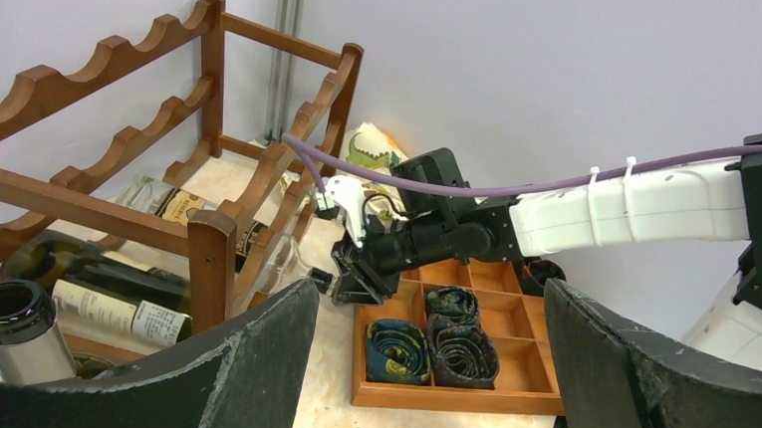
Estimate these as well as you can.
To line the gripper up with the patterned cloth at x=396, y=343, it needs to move 4.1 centimetres to the left.
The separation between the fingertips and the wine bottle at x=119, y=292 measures 43.8 centimetres.
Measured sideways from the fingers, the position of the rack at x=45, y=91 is 33.6 centimetres to the left.
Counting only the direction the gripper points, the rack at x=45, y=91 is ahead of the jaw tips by 25.3 centimetres.
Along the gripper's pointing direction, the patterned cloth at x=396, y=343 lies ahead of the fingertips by 16.4 centimetres.
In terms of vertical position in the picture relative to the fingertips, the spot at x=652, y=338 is further down.
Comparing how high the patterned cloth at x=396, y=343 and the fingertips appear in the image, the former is lower.
